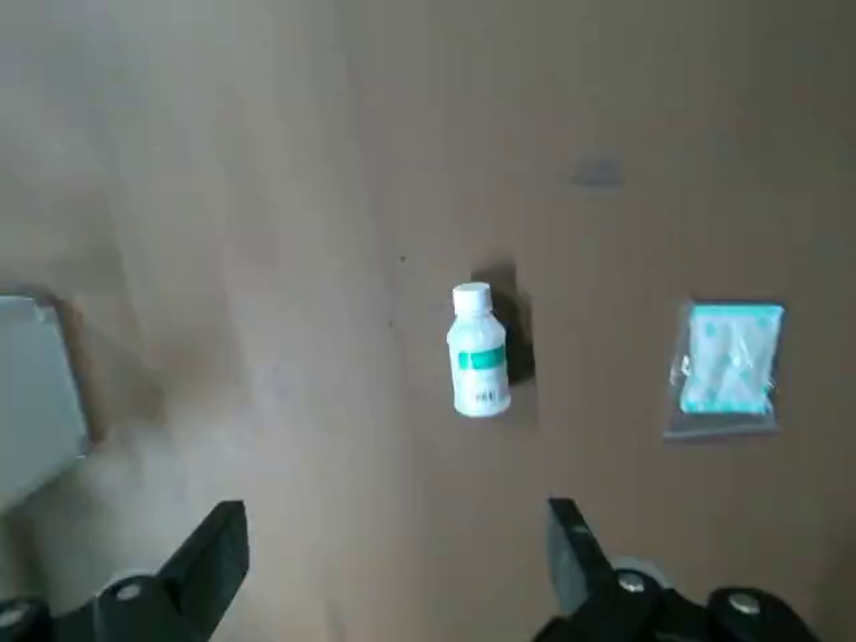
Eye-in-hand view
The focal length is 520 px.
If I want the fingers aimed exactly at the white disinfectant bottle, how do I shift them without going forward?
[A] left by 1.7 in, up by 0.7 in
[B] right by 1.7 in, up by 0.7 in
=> [B] right by 1.7 in, up by 0.7 in
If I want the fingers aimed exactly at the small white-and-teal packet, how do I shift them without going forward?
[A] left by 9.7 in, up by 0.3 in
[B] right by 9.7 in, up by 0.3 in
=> [B] right by 9.7 in, up by 0.3 in
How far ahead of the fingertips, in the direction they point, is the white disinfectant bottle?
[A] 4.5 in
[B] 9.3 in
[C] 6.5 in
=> [B] 9.3 in
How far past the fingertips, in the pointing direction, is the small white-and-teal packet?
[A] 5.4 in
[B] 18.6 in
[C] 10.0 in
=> [C] 10.0 in
